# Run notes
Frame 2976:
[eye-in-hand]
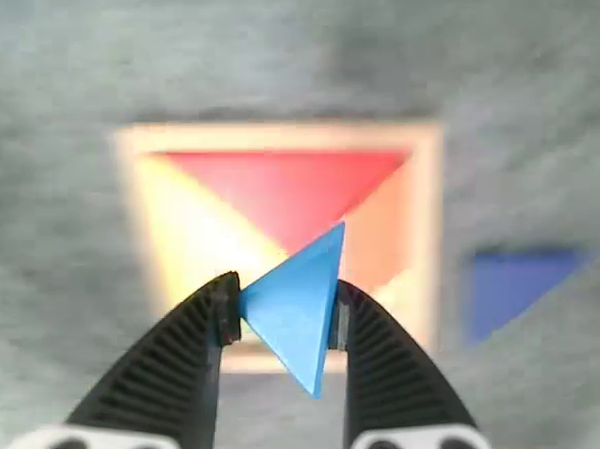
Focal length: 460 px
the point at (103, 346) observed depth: 0.23m
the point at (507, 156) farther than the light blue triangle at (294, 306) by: 0.06m
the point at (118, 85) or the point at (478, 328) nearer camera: the point at (118, 85)
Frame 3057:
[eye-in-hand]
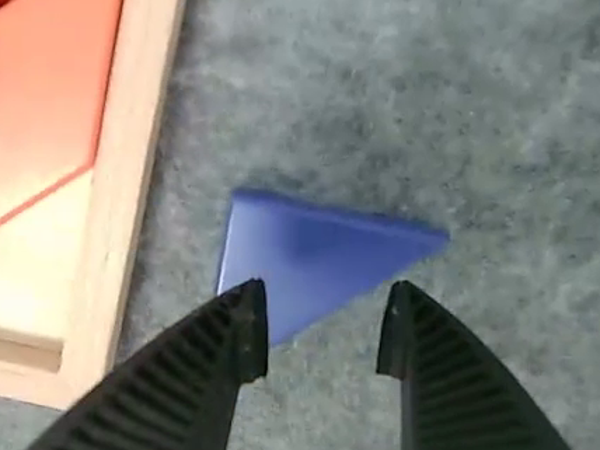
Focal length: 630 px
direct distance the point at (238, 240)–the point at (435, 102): 0.05m
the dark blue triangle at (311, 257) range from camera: 0.14m
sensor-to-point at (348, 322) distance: 0.15m
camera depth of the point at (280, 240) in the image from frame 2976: 0.19m
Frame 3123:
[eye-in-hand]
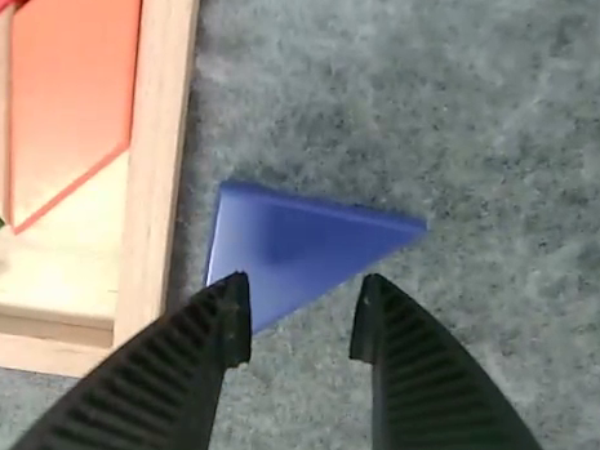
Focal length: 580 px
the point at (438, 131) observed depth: 0.13m
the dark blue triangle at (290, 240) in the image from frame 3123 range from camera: 0.13m
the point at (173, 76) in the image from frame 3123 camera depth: 0.12m
